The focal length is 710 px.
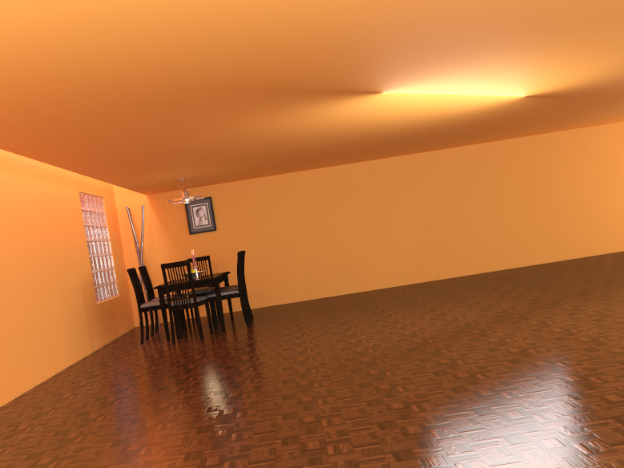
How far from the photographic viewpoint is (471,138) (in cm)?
868

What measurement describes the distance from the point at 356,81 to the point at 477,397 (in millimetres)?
1974

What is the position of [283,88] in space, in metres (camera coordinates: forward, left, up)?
(4.11, 0.16, 0.83)

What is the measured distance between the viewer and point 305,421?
3.29 m

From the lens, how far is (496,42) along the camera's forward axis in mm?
3833

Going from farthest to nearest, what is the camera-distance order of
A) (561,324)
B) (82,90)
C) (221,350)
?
(221,350) → (561,324) → (82,90)

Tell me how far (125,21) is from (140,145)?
111 inches

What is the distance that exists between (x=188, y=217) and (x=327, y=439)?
22.2 feet

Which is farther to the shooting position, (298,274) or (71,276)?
(298,274)

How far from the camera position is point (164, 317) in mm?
7231

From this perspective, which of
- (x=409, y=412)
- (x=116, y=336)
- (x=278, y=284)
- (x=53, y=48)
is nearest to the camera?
(x=53, y=48)

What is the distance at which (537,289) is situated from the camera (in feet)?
22.7

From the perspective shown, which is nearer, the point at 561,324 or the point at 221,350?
the point at 561,324

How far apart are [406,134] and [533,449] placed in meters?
5.08

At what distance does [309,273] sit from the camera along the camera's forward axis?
9.49 meters

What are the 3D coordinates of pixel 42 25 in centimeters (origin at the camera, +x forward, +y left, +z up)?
(245, 93, 72)

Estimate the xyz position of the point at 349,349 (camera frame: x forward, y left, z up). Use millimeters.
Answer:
(5093, -271, -833)

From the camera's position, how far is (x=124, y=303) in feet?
29.5

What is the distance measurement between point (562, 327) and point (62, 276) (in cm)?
449

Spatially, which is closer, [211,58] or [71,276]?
[211,58]

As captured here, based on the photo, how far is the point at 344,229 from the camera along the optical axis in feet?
31.2

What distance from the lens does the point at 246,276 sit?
372 inches

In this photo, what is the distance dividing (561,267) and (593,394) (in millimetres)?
6004
